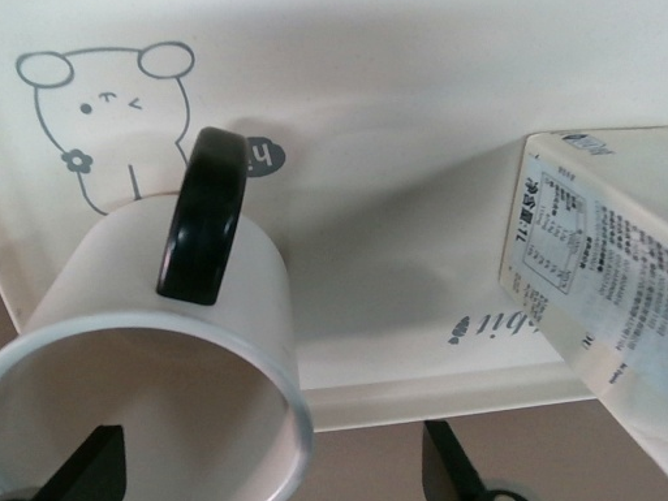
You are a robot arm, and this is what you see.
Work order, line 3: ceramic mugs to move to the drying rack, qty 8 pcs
Of point <171, 57> and point <25, 259>, which one is farther from the camera?
Point <25, 259>
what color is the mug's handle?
Black
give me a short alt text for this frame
A mug and a printed carton on a pale tray with a cartoon animal drawing, seen from a gripper camera.
What's the camera's distance to point <261, 202> (m)?
About 0.198 metres
is point <73, 298> nearer to camera compared to point <39, 283>
Yes or no?
Yes
Which of the tray at <410, 83> and the cup at <150, 316> is at the greater distance from the camera?
The tray
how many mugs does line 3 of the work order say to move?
8 pcs
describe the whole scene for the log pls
A white mug with a dark handle lies on its side at the left of a pale tray, its open end toward the camera. A carton with printed text is at the right, and the tray has a line-drawn cartoon animal on it. Dark gripper fingers show at the bottom edge.
